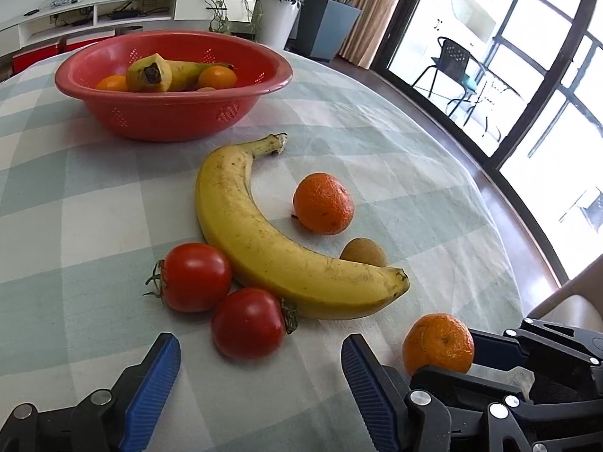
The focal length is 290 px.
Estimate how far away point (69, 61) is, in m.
0.16
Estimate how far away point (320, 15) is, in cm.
146.3
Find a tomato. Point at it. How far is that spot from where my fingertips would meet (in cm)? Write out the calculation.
Where the fingertips would meet: pixel (259, 339), depth ≈ 13.1 cm
Tomato: pixel (249, 323), depth ≈ 11.5 cm
Forward = object depth − fingertip depth = 11.5 − 13.1 = -1.6 cm
Right of the fingertips ≈ -0.4 cm
Down from the fingertips ≈ -1.1 cm
Total distance = √(forward² + right² + down²) = √((-1.6)² + (-0.4)² + (-1.1)²) = 2.0 cm
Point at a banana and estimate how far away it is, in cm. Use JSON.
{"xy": [269, 245], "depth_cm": 13.4}
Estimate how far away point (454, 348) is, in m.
0.11
